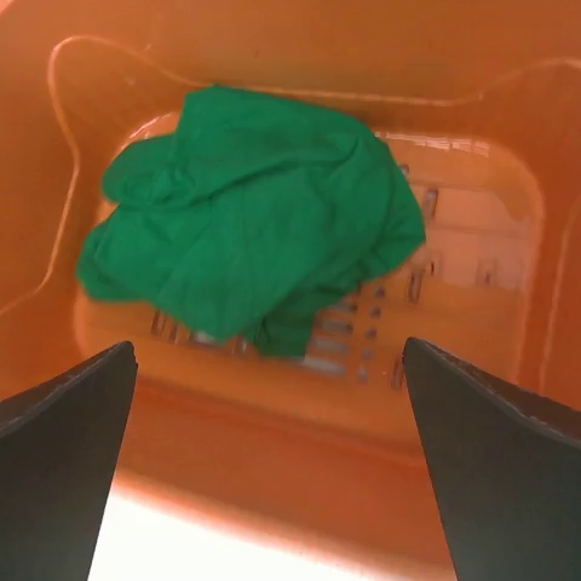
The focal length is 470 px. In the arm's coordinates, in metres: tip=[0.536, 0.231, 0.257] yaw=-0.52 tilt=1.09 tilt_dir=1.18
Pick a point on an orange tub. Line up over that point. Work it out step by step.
Orange tub: pixel (517, 108)
Spot straight below the gripper: (340, 374)
Error right in the image ≈ 0.124 m
Error up in the image ≈ 0.166 m
Image right, in the arm's axes = (cos(yaw), sin(yaw)) = (cos(-0.52), sin(-0.52)) = (0.868, -0.497)
Image up, in the arm's axes = (-sin(yaw), cos(yaw)) = (0.497, 0.868)
Move = error right * image right + error up * image up = 0.124 * (0.868, -0.497) + 0.166 * (0.497, 0.868) = (0.190, 0.082) m
New position = tip + move = (0.536, 0.231) + (0.190, 0.082) = (0.726, 0.313) m
Distance to move = sqrt(0.190^2 + 0.082^2) = 0.207 m
Already lined up (within 0.02 m)? 0.207 >= 0.02, so no
